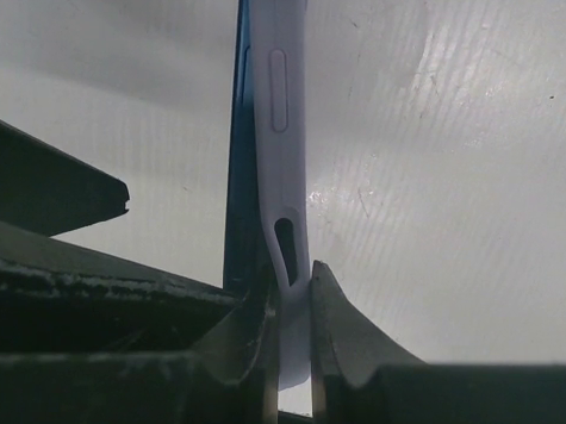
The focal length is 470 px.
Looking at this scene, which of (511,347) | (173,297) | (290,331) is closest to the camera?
(173,297)

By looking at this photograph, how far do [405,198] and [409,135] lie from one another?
0.102 ft

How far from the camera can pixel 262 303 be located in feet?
0.350

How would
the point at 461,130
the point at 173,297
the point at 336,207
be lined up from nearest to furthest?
the point at 173,297, the point at 461,130, the point at 336,207

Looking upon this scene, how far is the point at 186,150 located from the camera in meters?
0.227

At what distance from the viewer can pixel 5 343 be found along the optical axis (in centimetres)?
6.7

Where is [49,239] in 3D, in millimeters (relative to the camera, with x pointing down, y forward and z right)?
(4, 75, -37)

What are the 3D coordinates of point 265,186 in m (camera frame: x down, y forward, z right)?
(-0.006, 0.115, -0.004)

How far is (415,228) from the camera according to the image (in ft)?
0.748

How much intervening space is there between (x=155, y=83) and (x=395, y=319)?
0.564ft

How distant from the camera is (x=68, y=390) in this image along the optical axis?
33mm

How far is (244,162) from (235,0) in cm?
11.3

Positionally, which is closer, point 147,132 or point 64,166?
point 64,166

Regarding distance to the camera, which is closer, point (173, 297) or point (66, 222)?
point (173, 297)

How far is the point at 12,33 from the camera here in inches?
8.46

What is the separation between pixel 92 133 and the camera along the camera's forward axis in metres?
0.229

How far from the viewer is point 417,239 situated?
0.755 ft

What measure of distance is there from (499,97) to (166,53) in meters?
0.149

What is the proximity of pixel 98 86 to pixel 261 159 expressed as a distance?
0.142 meters

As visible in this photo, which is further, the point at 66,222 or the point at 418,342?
the point at 418,342

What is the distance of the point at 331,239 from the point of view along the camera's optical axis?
236 mm

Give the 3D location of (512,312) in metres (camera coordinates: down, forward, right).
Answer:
(0.054, 0.242, 0.123)

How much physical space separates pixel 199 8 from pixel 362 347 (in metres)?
0.172
